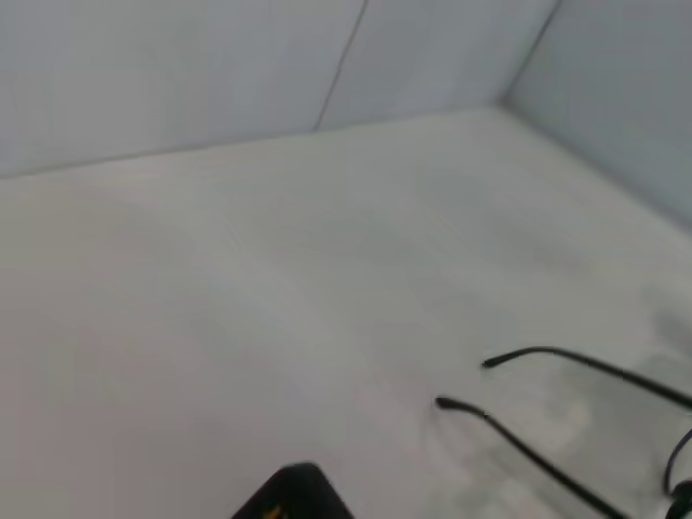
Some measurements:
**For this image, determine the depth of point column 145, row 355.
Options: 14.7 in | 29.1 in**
14.7 in

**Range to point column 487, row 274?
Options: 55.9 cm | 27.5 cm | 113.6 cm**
55.9 cm

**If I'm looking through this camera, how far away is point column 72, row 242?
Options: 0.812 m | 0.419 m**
0.419 m

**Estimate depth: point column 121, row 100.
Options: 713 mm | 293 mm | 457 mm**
457 mm

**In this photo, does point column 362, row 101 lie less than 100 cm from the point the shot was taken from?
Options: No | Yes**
Yes

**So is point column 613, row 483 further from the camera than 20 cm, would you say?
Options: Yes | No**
Yes

